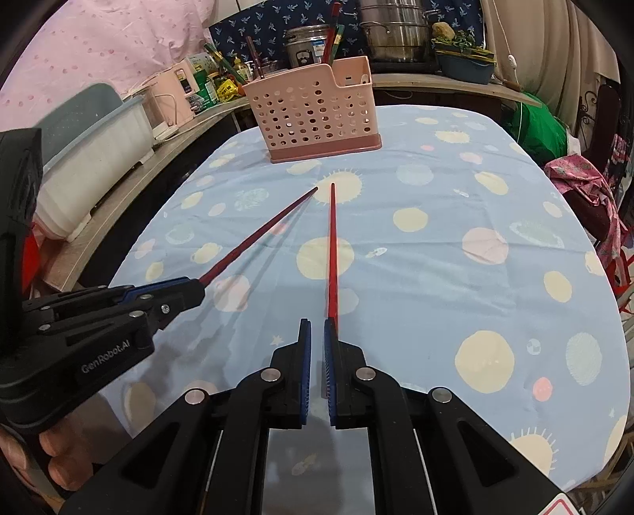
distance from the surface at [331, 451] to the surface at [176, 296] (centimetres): 13.5
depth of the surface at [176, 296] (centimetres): 12.8
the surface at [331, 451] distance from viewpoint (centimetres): 12.3
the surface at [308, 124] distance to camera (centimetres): 32.1
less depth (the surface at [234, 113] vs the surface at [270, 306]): surface at [270, 306]
